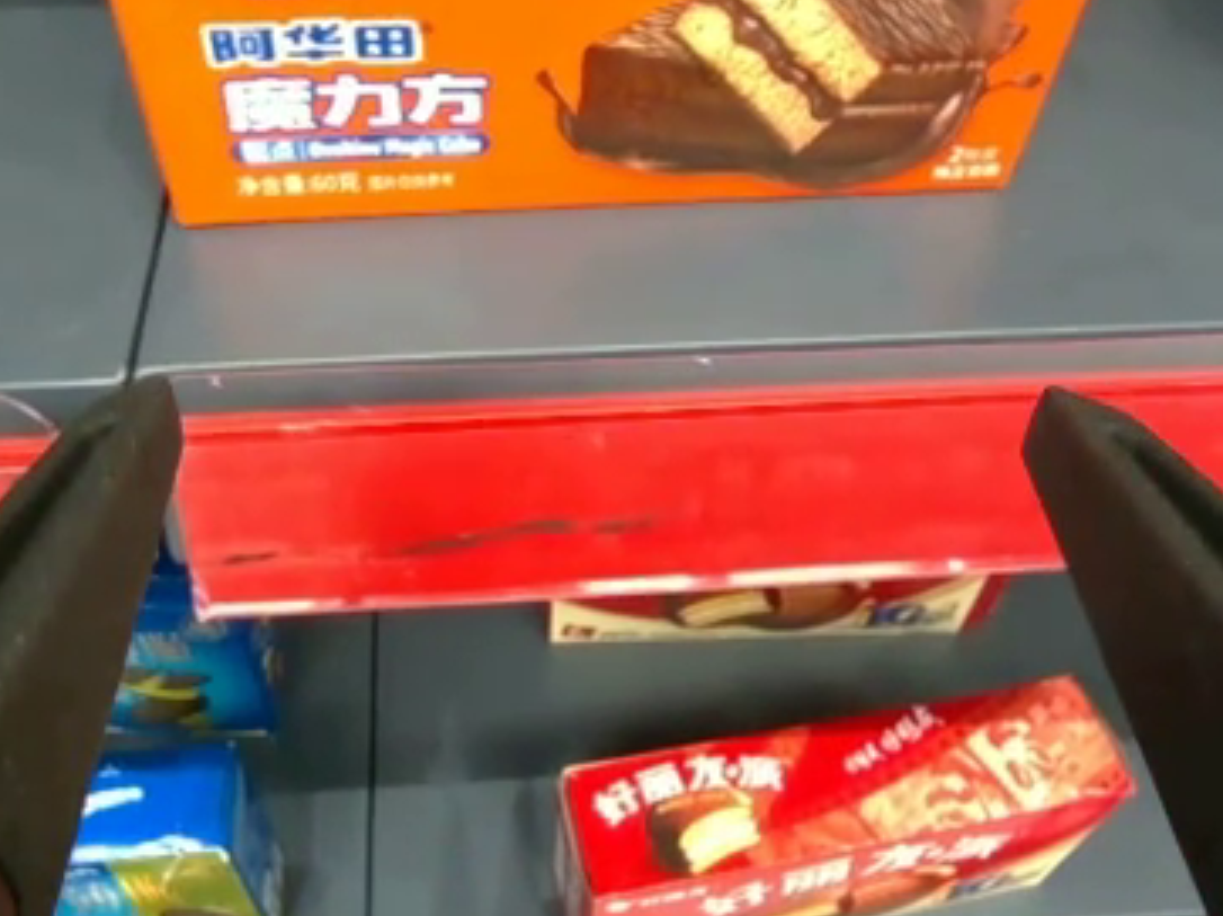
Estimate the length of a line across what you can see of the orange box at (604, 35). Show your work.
Physical size ~ 17.2 cm
Edges: (123, 35), (1069, 35)
Size in pixels = 1069 - 123 = 946 px
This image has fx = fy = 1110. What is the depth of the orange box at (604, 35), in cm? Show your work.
Depth = focal length * physical size / size in pixels = 1110 * 17.2 / 946 = 20.2 cm
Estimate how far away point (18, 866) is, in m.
0.082
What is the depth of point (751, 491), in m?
0.209
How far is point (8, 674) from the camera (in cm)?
8.2
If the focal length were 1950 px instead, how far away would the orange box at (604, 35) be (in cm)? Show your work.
Depth = focal length * physical size / size in pixels = 1950 * 17.2 / 946 = 35.5 cm
